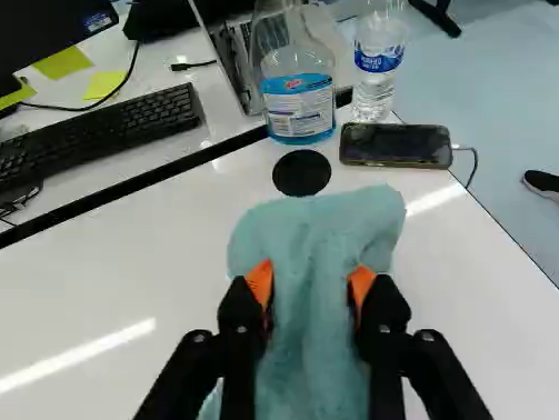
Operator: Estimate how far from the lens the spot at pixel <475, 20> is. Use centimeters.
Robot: 172.4 cm
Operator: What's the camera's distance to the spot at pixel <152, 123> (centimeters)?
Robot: 48.0 cm
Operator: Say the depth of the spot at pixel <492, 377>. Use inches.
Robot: 9.2 in
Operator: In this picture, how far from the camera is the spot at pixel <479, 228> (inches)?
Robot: 12.3 in
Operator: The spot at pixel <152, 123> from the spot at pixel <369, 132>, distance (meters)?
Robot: 0.363 m
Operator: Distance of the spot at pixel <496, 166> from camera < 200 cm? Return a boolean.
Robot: true
